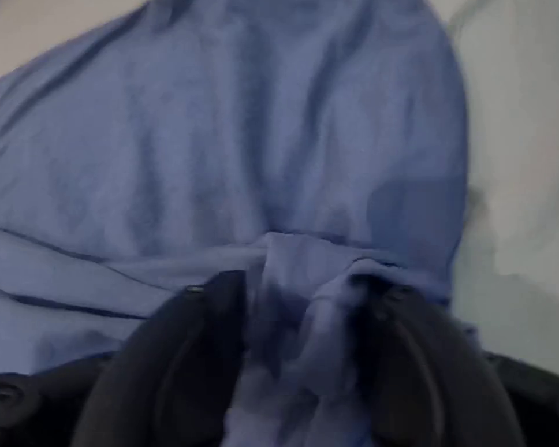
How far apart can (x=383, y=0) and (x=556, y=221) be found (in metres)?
0.20

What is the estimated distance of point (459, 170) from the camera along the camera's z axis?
15.5 centimetres

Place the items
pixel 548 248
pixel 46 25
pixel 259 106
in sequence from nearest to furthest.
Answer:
pixel 548 248 < pixel 259 106 < pixel 46 25

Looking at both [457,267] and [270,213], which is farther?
[270,213]

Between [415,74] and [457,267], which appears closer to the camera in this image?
[457,267]

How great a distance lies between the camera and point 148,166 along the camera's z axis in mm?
218

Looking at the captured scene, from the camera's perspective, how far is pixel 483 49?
0.479 feet

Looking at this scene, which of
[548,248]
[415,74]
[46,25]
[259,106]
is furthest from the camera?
[46,25]

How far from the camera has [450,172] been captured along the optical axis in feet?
0.52

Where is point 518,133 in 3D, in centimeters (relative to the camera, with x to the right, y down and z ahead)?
(12.0, -3.8, 13.2)

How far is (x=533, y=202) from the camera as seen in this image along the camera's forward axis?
124mm

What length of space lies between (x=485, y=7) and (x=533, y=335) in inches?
7.61

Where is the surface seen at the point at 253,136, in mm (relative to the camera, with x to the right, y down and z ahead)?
(-17, -54, 197)

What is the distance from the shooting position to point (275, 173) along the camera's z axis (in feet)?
0.63

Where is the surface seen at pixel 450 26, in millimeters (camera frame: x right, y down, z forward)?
(106, -114, 155)

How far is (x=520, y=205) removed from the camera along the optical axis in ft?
0.41

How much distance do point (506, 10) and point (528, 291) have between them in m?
0.17

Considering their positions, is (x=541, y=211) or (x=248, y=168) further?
(x=248, y=168)

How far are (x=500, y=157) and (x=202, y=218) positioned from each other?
0.17 meters

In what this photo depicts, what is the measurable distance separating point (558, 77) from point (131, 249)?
285mm

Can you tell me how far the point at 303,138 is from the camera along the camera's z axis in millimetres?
191

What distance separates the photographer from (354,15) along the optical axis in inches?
7.66

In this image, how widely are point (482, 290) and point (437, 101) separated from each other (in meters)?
0.11
